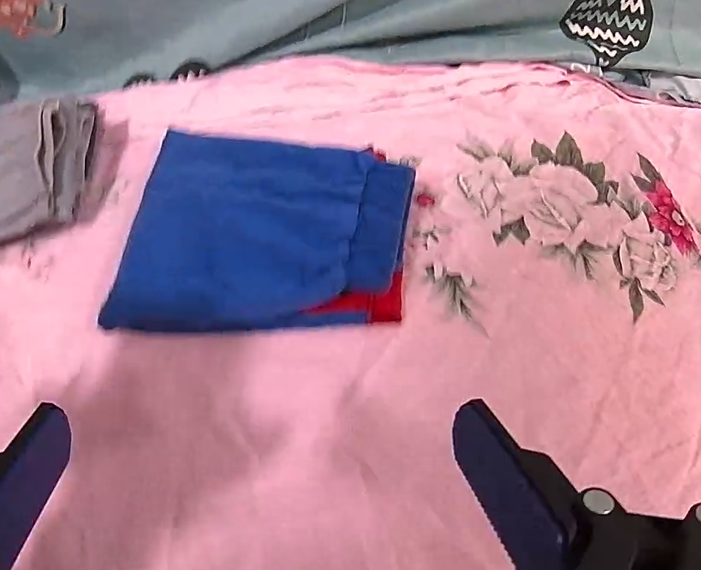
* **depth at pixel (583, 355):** 294 mm
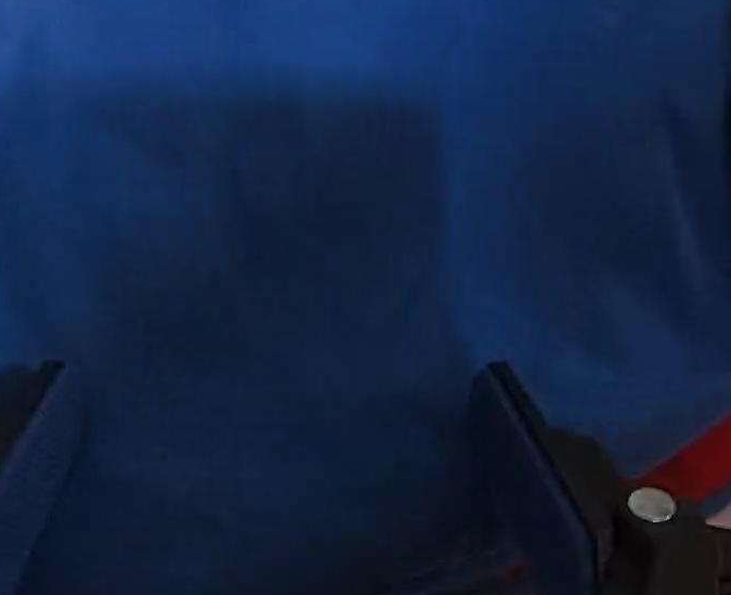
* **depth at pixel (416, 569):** 115 mm
